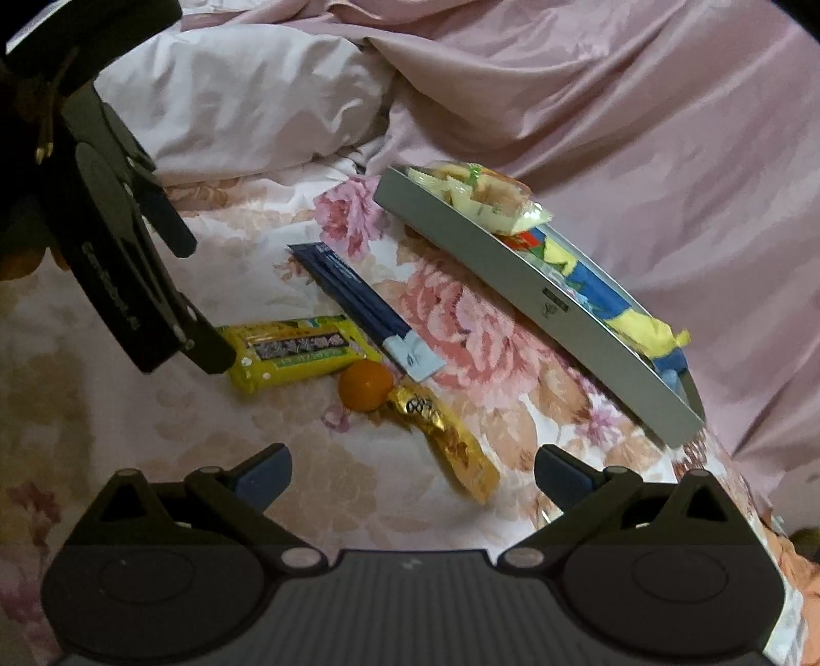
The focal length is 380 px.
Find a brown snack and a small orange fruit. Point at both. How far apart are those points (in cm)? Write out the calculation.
Brown snack: pixel (414, 403), depth ≈ 24.3 cm
Small orange fruit: pixel (365, 382), depth ≈ 24.3 cm
Offset across the image ≈ 3.4 cm
Depth offset = 24.3 − 24.3 = 0.0 cm
Distance = √(offset across the image² + depth offset²) = √(3.4² + 0.0²) = 3.4 cm
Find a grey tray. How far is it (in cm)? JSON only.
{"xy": [673, 417], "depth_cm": 24.7}
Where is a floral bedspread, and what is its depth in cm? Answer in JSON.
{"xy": [183, 417], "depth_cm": 18.1}
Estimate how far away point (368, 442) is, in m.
0.236
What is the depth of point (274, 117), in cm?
30.1
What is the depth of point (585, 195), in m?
0.511
